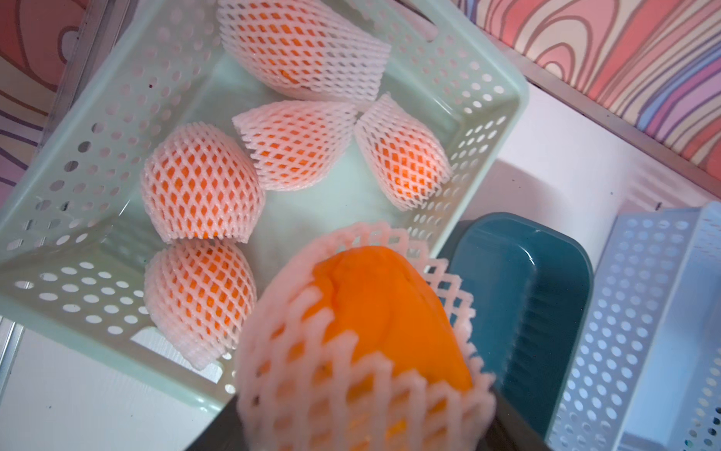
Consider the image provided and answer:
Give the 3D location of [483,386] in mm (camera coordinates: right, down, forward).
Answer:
(34, 42, 72)

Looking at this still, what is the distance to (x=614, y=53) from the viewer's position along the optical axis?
11.04 inches

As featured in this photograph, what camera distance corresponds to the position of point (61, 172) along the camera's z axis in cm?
16.6

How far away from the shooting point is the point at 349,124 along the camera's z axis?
8.81 inches

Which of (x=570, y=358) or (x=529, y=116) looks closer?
(x=570, y=358)

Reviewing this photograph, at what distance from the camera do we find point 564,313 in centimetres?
27.5

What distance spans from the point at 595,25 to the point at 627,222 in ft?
0.73

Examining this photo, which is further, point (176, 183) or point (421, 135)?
point (421, 135)

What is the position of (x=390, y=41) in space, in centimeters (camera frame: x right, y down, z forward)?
(2.9, -16.4, 24.5)

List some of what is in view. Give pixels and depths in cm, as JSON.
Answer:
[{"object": "green basket", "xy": [74, 164], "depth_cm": 17.4}]

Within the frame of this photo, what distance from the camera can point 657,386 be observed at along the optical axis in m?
0.37

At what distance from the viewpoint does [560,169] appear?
1.047 ft

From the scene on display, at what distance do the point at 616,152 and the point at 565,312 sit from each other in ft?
0.73

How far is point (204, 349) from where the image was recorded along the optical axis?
0.606ft

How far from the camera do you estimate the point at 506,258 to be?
0.31 meters

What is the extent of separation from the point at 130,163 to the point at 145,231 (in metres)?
0.06

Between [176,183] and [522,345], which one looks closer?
[176,183]

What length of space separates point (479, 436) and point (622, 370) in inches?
13.61
